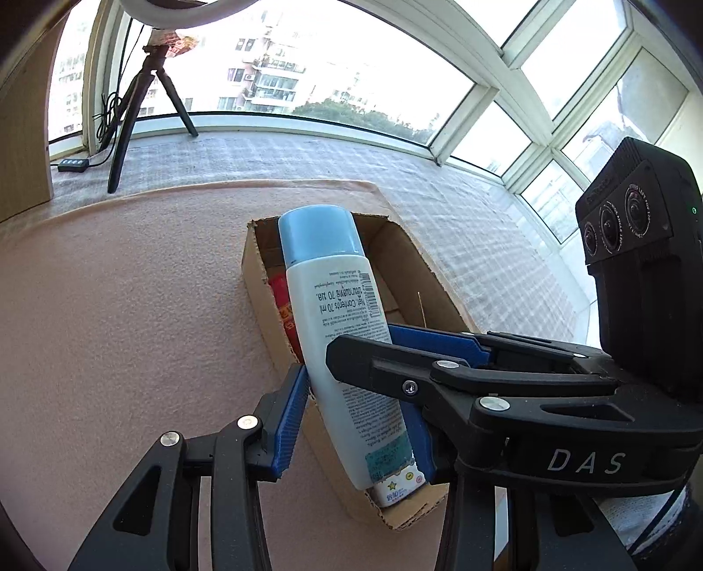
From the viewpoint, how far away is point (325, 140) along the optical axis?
512 mm

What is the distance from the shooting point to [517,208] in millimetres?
1047

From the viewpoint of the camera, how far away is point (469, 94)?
583 mm

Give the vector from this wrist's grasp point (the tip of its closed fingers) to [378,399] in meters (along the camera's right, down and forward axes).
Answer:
(0.012, 0.009, -0.018)

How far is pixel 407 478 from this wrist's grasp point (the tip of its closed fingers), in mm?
119

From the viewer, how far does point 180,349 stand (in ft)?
0.609

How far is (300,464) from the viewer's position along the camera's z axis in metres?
0.180

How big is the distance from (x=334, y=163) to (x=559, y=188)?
50.99 inches

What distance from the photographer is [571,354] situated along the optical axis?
92mm

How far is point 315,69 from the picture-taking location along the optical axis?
39.8cm

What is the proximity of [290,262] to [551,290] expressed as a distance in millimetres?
840

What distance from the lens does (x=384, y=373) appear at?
87 millimetres

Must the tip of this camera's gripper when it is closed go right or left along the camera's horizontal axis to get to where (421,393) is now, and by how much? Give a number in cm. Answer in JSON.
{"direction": "right", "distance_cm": 2.1}

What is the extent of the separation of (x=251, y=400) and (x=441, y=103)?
2.758ft

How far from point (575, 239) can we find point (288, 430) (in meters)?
1.529

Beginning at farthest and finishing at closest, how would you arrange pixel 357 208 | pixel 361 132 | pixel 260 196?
pixel 361 132 → pixel 357 208 → pixel 260 196

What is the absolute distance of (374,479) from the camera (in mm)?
105

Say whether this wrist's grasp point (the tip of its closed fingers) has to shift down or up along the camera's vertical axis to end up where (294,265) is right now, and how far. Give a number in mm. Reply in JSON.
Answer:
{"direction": "up", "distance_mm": 51}

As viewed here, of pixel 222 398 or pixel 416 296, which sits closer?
pixel 222 398

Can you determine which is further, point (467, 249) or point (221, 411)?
point (467, 249)

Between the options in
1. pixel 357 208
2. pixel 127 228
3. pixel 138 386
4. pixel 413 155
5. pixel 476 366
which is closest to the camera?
pixel 476 366

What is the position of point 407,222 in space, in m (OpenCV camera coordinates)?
(0.095, -0.133, 0.448)

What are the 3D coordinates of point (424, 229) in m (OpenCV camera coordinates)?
(0.129, -0.127, 0.464)

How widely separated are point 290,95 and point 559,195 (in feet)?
4.489

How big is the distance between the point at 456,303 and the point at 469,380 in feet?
1.079

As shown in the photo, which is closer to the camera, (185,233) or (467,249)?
(185,233)

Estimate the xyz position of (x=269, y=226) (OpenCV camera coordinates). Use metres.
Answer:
(-0.073, -0.064, 0.222)
